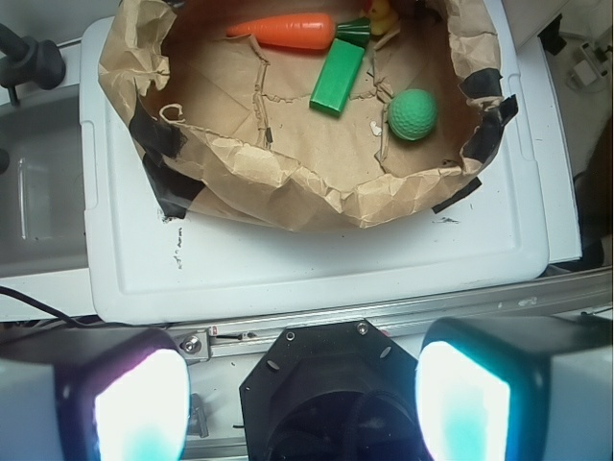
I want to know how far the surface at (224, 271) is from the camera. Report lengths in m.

Maybe 0.278 m.

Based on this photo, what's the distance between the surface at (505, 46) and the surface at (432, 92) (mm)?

They're about 97 mm apart.

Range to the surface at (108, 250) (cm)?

That's 27.8 cm.

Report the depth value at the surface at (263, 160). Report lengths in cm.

I'd estimate 16.9 cm.

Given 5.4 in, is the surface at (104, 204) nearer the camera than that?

no

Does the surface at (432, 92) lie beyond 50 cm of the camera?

no

